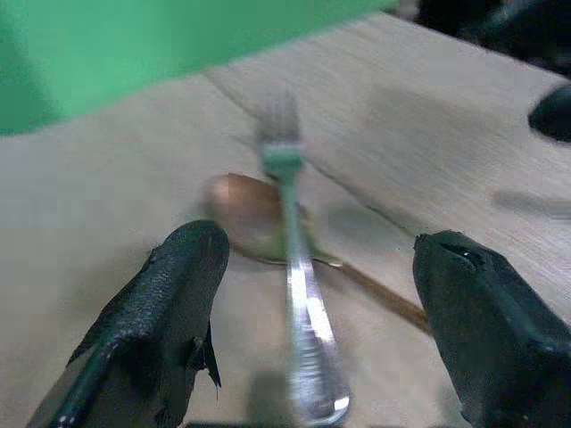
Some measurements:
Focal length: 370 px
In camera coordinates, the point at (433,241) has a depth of 9.3 cm.
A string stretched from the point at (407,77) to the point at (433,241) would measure 25.8 cm.
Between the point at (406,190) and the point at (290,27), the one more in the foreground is the point at (406,190).
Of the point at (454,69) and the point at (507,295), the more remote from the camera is the point at (454,69).
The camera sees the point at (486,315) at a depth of 6.8 cm.
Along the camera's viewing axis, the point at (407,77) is 30.9 cm out.
